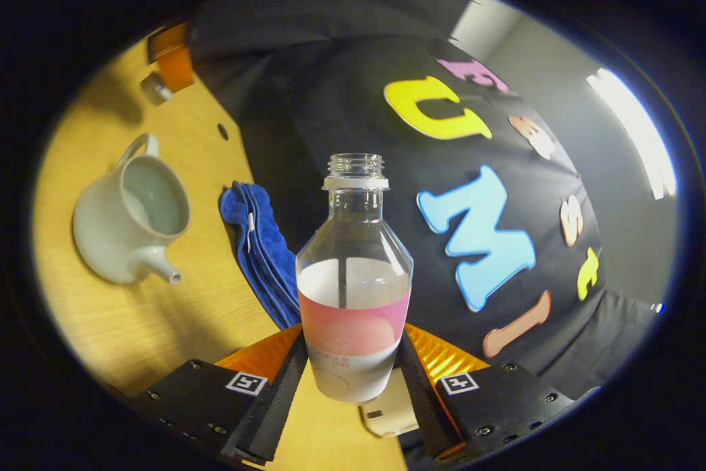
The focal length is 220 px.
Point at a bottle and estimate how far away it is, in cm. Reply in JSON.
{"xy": [353, 262], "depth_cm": 9.1}
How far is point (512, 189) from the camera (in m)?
0.520
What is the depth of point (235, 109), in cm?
46.0
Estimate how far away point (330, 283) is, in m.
0.091
